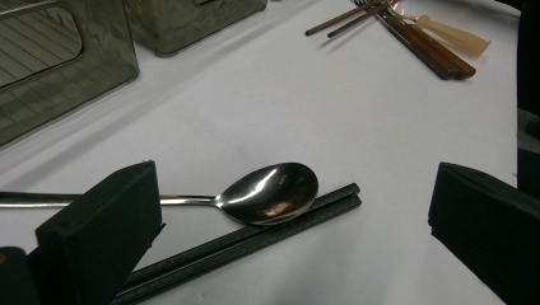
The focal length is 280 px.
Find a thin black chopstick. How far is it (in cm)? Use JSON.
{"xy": [158, 277], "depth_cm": 12.0}
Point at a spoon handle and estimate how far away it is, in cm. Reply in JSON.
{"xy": [12, 200], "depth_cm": 13.3}
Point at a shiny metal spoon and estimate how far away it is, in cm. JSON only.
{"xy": [270, 196], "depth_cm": 14.3}
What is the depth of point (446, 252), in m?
0.151
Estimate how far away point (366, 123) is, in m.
0.209
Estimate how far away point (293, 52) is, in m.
0.259
